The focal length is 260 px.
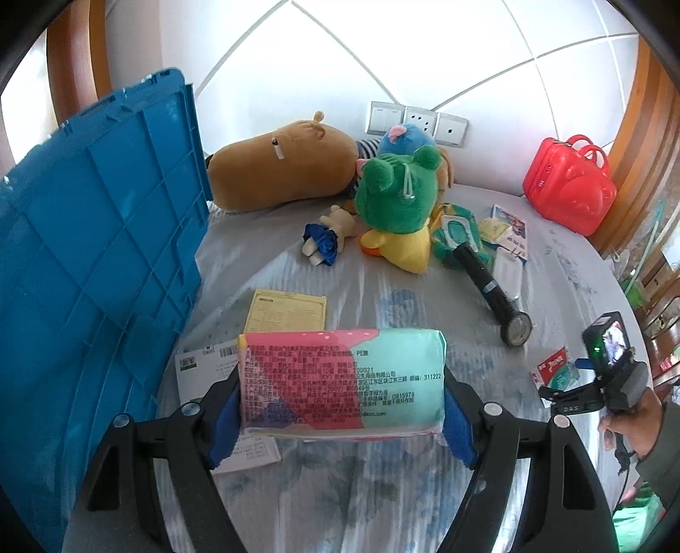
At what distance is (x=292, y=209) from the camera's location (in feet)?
1.608

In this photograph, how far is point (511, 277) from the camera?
40.1 cm

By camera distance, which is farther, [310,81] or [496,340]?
[310,81]

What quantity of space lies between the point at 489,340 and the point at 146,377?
17.23 inches

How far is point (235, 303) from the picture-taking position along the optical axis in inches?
14.07

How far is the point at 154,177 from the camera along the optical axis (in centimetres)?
16.6

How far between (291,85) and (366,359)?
604mm

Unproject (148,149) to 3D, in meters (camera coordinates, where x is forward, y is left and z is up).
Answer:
(0.147, 0.153, 0.111)

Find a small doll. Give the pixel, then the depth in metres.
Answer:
[324, 240], 0.396 metres

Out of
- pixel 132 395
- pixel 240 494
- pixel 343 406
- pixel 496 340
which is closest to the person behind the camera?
pixel 343 406

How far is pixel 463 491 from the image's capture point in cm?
22.4

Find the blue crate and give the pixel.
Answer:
(98, 264)

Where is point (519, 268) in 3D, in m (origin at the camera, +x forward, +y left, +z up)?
(0.416, -0.345, 0.036)

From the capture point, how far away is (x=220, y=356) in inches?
12.03

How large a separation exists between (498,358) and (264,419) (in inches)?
14.50

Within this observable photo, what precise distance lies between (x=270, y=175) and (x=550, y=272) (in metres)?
0.617

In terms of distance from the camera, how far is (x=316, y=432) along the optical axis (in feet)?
0.285

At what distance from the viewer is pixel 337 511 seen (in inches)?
8.41

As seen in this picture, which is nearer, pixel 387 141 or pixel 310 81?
pixel 387 141
